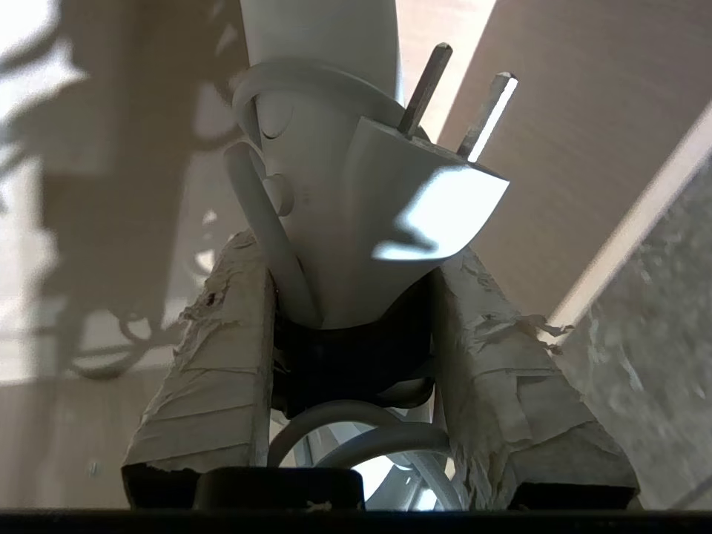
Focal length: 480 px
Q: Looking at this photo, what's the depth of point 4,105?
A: About 17.5 centimeters.
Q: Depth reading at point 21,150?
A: About 18.9 centimeters.
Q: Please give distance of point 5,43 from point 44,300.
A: About 13.3 centimeters.
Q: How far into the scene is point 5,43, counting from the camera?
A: About 16.3 centimeters.
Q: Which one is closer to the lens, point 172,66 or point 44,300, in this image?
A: Point 172,66.
